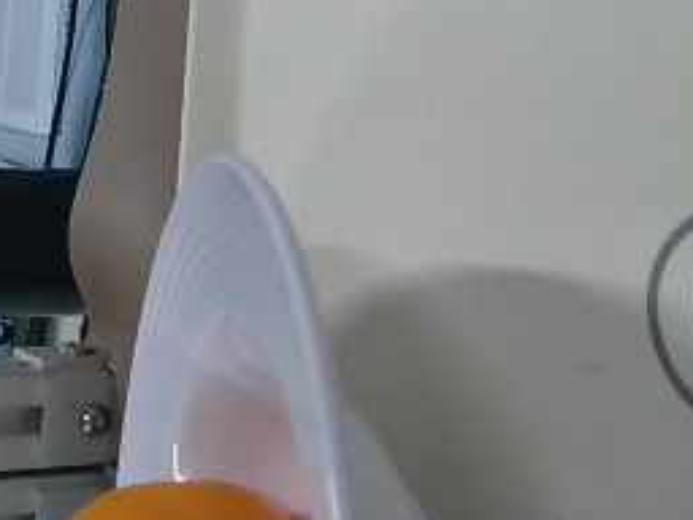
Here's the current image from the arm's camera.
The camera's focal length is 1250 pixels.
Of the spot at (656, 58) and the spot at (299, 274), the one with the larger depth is the spot at (656, 58).
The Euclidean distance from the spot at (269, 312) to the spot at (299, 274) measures 0.022 m.
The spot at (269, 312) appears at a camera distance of 0.205 m.
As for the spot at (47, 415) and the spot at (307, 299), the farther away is the spot at (47, 415).
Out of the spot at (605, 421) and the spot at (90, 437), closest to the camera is the spot at (605, 421).
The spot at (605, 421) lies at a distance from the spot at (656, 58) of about 0.063 m.
